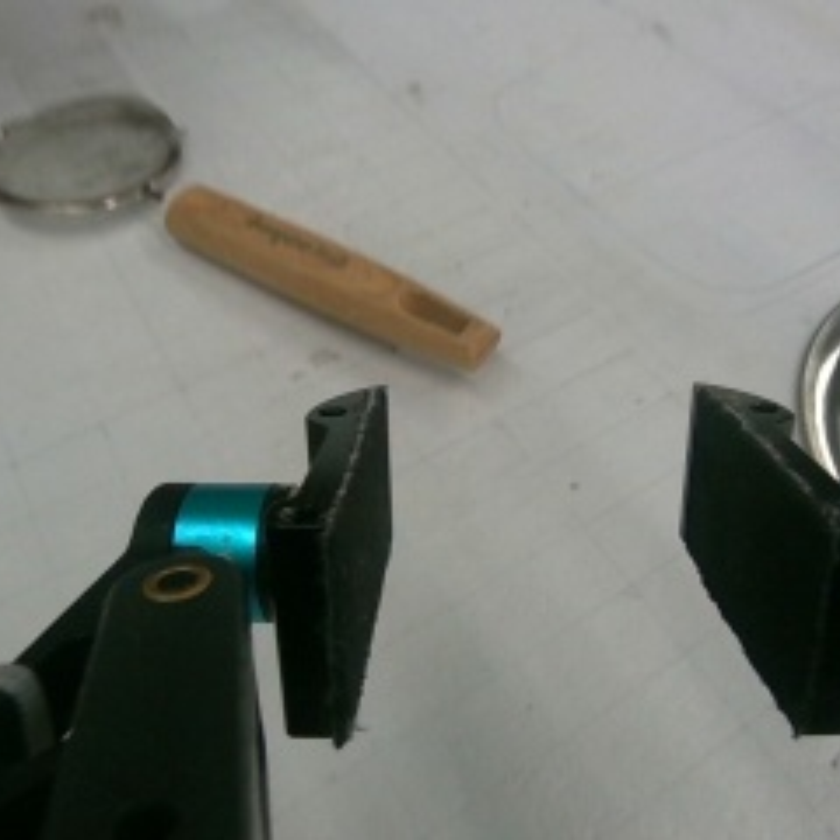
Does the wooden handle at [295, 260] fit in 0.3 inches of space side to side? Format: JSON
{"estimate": false}

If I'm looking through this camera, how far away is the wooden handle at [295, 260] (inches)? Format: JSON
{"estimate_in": 8.9}

